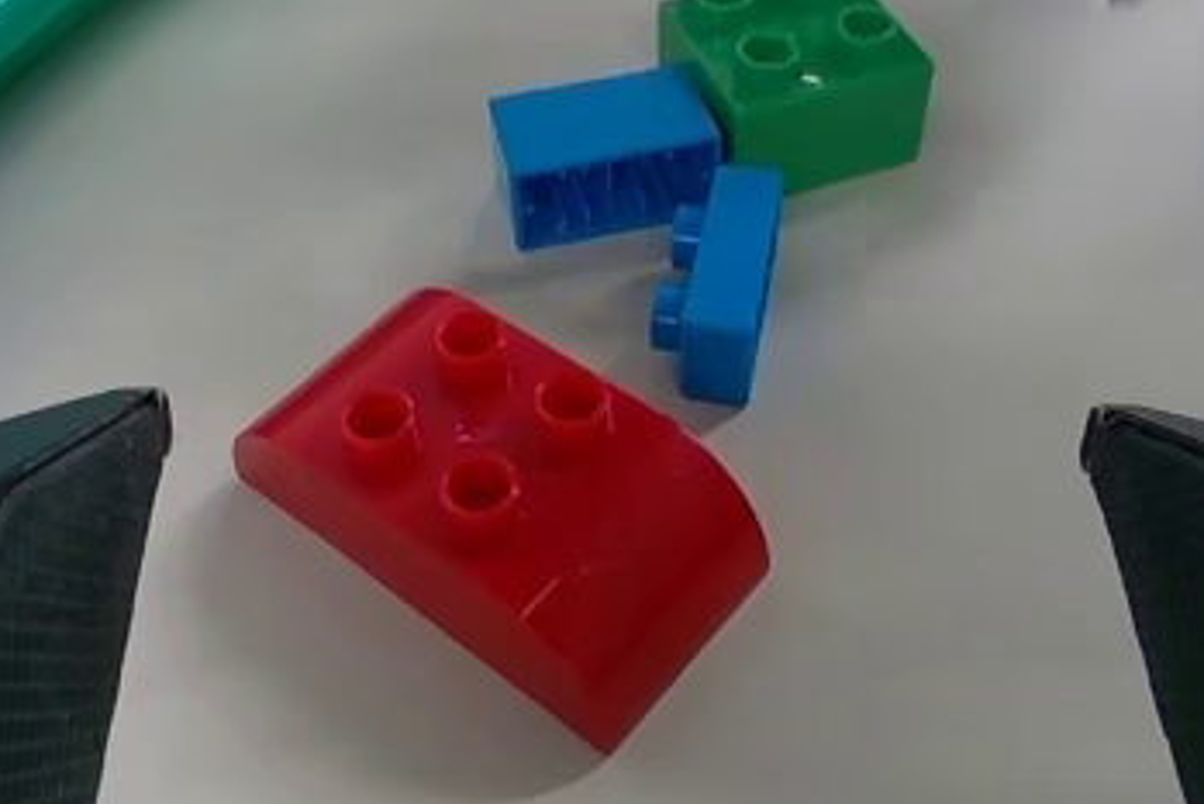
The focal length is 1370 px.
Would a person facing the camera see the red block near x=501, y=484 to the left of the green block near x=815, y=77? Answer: no
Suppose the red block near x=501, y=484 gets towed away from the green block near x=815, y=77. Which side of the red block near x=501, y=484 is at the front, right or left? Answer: left
